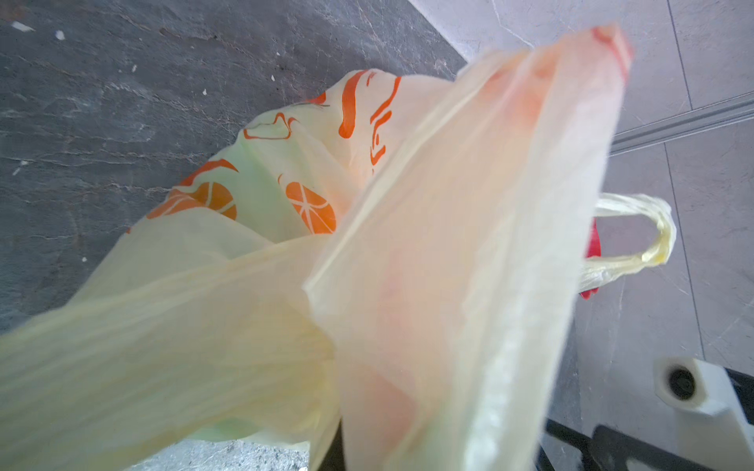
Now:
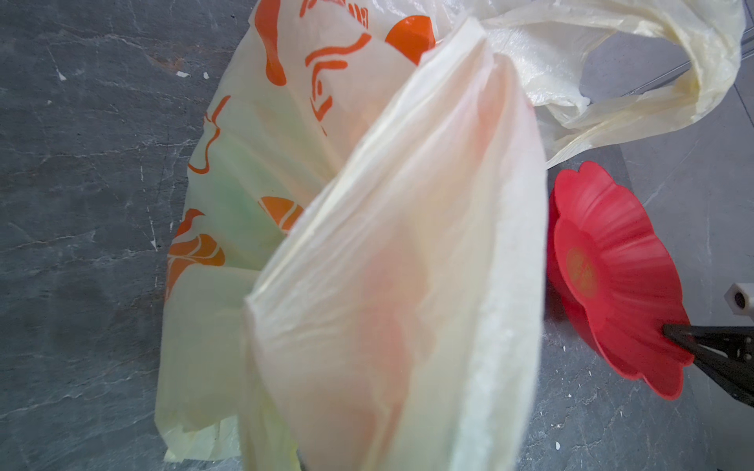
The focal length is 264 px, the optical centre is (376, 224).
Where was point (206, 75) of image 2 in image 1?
[62, 35]
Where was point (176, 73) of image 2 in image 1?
[11, 23]
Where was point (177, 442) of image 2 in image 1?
out of view
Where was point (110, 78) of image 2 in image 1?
out of view
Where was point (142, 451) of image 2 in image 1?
out of view
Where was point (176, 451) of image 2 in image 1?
out of view
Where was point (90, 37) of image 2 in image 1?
out of view
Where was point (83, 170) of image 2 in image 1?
out of view
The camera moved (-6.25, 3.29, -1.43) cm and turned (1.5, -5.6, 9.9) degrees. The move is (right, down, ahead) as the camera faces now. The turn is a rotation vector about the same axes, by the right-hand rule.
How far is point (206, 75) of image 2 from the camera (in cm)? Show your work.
In image 1: (62, 35)
Lens distortion: small, but non-square pixels can throw off triangulation
Depth ≈ 19.2 cm
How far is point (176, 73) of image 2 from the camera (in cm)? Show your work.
In image 1: (11, 23)
Lens distortion: small, but non-square pixels can throw off triangulation
Depth ≈ 18.2 cm
